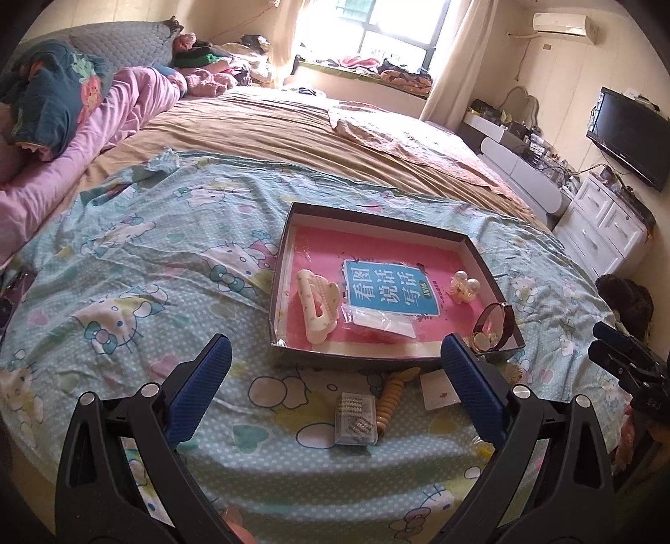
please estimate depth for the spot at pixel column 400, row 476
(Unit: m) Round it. 0.16 m
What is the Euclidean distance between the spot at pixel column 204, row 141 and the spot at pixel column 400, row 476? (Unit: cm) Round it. 75 cm
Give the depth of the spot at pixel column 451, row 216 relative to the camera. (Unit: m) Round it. 0.51 m
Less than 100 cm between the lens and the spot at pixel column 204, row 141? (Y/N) Y
